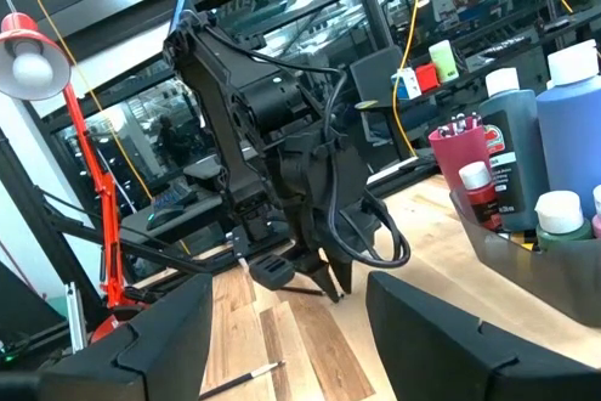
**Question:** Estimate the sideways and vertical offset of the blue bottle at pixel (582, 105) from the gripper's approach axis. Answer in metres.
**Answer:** Move the gripper 0.22m to the right and 0.03m up.

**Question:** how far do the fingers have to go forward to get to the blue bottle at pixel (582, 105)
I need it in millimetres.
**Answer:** Approximately 196mm.

